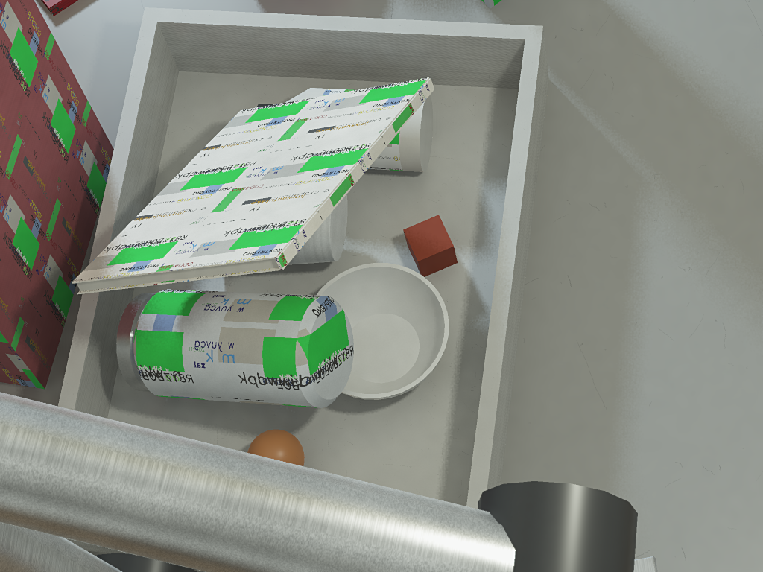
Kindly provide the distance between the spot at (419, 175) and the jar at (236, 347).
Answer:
0.2 m
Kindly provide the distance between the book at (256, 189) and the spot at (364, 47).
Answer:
0.2 m
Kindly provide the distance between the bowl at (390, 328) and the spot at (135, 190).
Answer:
0.2 m
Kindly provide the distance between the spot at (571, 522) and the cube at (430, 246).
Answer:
0.6 m
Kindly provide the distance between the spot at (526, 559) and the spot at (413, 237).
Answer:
0.6 m
